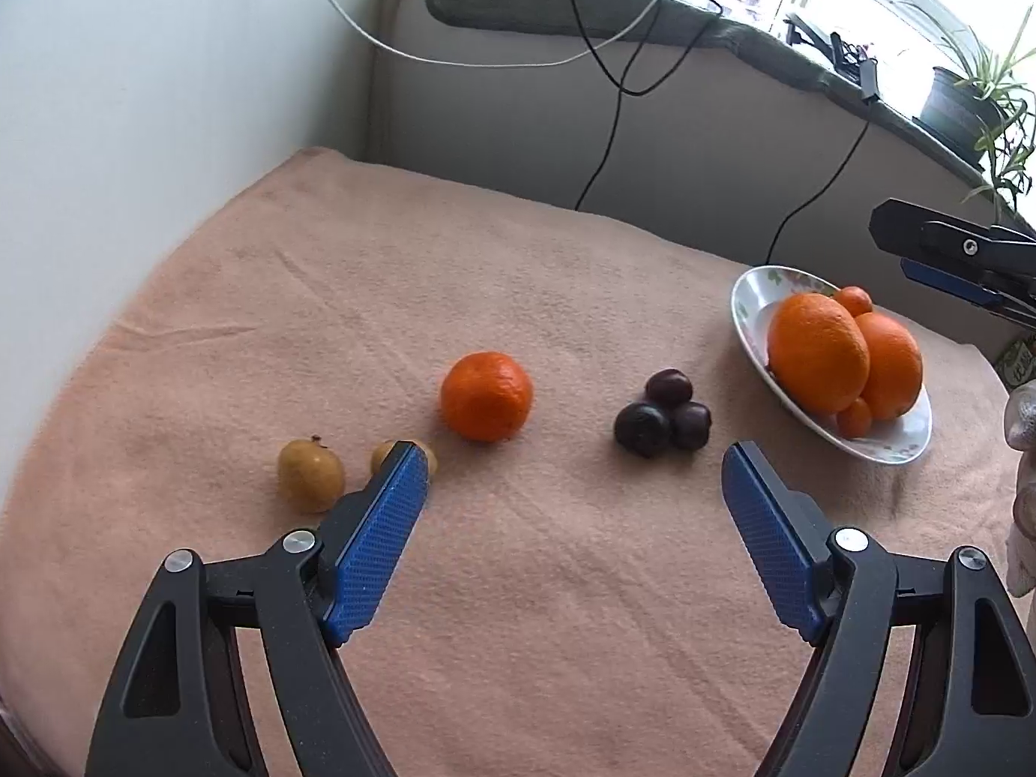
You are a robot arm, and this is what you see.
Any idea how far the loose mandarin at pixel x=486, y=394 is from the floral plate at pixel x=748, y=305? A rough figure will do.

Somewhere around 8 inches.

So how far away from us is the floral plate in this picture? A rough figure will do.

I'd say 12 inches.

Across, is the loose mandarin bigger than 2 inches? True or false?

False.

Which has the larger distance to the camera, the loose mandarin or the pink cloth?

The loose mandarin, it's more distant.

